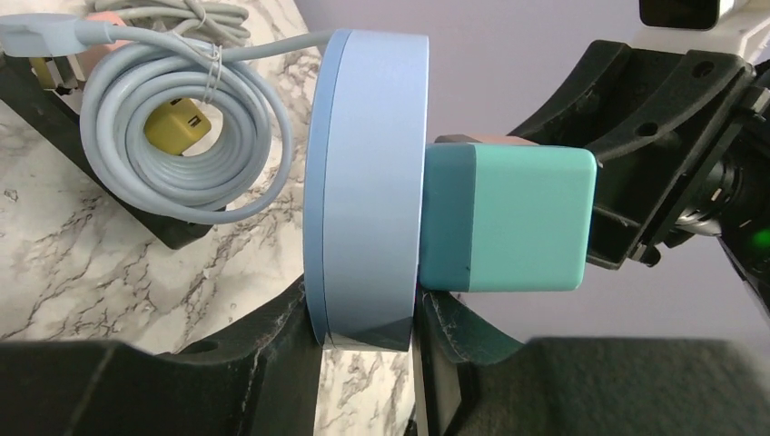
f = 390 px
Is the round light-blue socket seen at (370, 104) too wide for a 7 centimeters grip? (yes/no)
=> No
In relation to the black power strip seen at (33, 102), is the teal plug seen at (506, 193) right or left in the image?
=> Right
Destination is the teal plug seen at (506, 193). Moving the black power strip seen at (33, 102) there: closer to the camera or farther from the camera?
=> Closer
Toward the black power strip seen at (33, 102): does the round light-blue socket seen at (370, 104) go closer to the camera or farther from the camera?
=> Farther
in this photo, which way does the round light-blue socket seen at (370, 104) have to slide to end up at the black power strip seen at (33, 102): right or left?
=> Left
